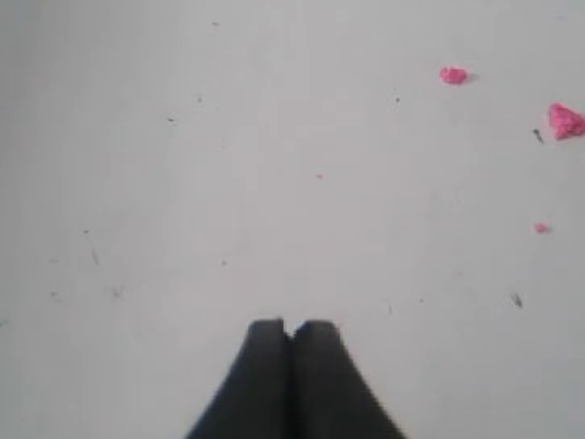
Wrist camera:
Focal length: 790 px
At what distance from the camera does point (516, 320) appear?
a. 7.7 cm b. 25.1 cm c. 16.9 cm d. 11.4 cm
b

At what distance from the camera does point (510, 347) appear?
a. 24.5 cm b. 16.1 cm
a

At what distance from the camera does point (340, 31) appear?
a. 19.9 cm b. 34.2 cm c. 58.6 cm d. 11.6 cm
b

At what distance from the camera does point (560, 55) appear?
a. 33.0 cm b. 61.4 cm
a

At what distance from the camera does point (414, 157) appear?
a. 14.9 cm b. 29.4 cm
b

At what distance from the camera does point (2, 112) appear?
a. 18.4 cm b. 52.6 cm c. 10.9 cm d. 31.1 cm
d

Quick check: how far is point (414, 157) from point (516, 320)?
a. 7.3 cm b. 11.9 cm
a

Length of the straight line joining point (560, 55) and point (2, 112)?
a. 13.4 cm b. 38.8 cm c. 22.8 cm d. 65.9 cm
c

